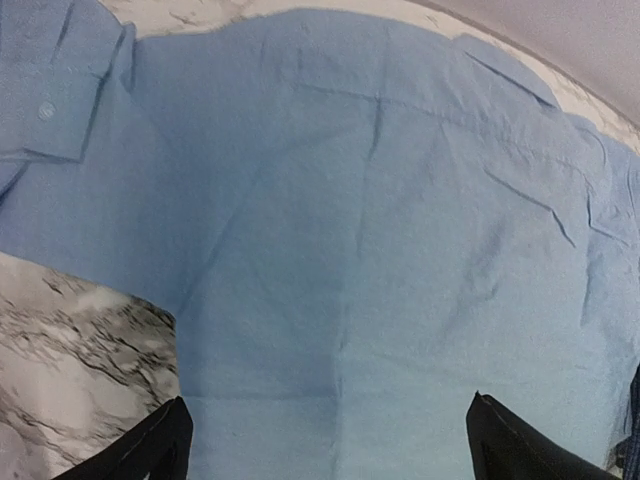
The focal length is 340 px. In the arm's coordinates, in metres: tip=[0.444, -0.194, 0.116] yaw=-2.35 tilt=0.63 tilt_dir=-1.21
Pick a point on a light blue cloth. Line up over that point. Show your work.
Light blue cloth: pixel (374, 224)
Going straight down, the gripper lands at: (280, 362)
Offset right in the picture ≈ 0.057 m
Offset up in the picture ≈ 0.082 m
Picture right, in the arm's axes = (cos(yaw), sin(yaw)) = (cos(-2.35), sin(-2.35)) = (-0.703, -0.711)
Picture up, in the arm's axes = (-sin(yaw), cos(yaw)) = (0.711, -0.703)
Move = offset right × picture right + offset up × picture up = 0.057 × (-0.703, -0.711) + 0.082 × (0.711, -0.703) = (0.018, -0.098) m
Target = tip + move = (0.444, -0.194) + (0.018, -0.098) = (0.462, -0.292) m
Distance to move = √(0.018² + (-0.098)²) = 0.100 m
Lined up before moving (within 0.02 m)? 0.100 ≥ 0.02, so no
